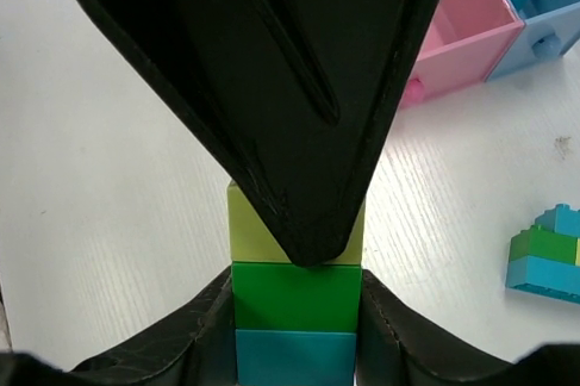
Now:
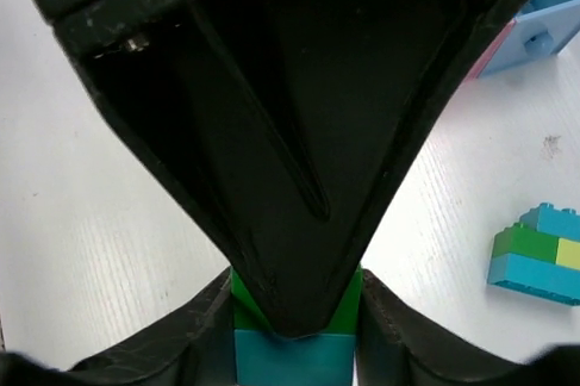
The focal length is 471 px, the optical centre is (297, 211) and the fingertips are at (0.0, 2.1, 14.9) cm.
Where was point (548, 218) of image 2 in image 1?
[565, 219]
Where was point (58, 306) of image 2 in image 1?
[70, 325]
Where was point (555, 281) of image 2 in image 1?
[575, 282]
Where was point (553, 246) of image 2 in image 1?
[571, 246]
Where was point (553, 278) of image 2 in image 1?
[573, 279]
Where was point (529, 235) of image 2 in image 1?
[546, 236]
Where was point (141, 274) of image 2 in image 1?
[154, 290]
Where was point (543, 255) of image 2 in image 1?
[562, 256]
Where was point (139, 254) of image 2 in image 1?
[152, 269]
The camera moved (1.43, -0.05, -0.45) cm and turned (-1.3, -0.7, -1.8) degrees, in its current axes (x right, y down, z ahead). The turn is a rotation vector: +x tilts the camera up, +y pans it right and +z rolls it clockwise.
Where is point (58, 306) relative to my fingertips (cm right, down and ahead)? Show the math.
Same point in image 1: (70, 325)
Lens distortion: small
With the camera's turn undone = (70, 325) rotated by (1.3, 0.7, 1.8) degrees = (75, 306)
Disparity in x = 75 - 58 = 17 px
Pixels from centre = 75 - 297 = -222 px
Depth = (focal length × move right - pixels from centre × move ahead) / disparity = (471 × 1.43 - (-222) × (-0.45)) / 17 = (673.53 - 99.9) / 17 = 573.63 / 17 = 33.7 cm
Right of the camera ≈ -17.2 cm
Down from the camera ≈ 6.9 cm
Offset = (right, down, depth) - fingertips = (-17.2, 6.9, 33.7) - (0.0, 2.1, 14.9) = (-17.2, 4.8, 18.8) cm
Between the fingers? no
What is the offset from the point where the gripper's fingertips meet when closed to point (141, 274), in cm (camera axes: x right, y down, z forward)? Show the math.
Same point in image 1: (154, 290)
Lens distortion: small
With the camera's turn undone = (154, 290) rotated by (1.3, 0.7, 1.8) degrees = (159, 274)
Disparity in x = 159 - 141 = 18 px
Pixels from centre = 159 - 297 = -138 px
Depth = (focal length × move right - pixels from centre × move ahead) / disparity = (471 × 1.43 - (-138) × (-0.45)) / 18 = (673.53 - 62.1) / 18 = 611.43 / 18 = 34.0 cm
Right of the camera = (x - centre x) × depth / focal length = (141 - 297) × 34.0 / 471 = -11.3 cm
Down from the camera = (y - centre y) × depth / focal length = (274 - 211) × 34.0 / 471 = 4.5 cm
Offset = (right, down, depth) - fingertips = (-11.3, 4.5, 34.0) - (0.0, 2.1, 14.9) = (-11.3, 2.4, 19.1) cm
Between the fingers? no
